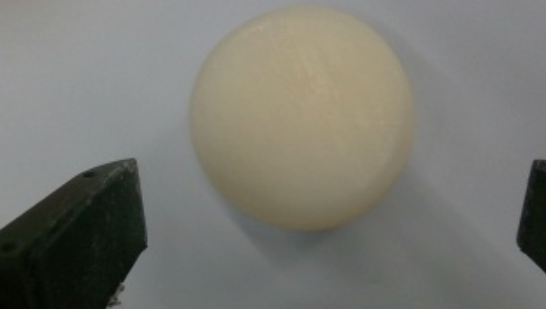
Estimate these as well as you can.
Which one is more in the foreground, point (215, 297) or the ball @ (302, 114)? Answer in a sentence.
The ball @ (302, 114) is nearer the lens.
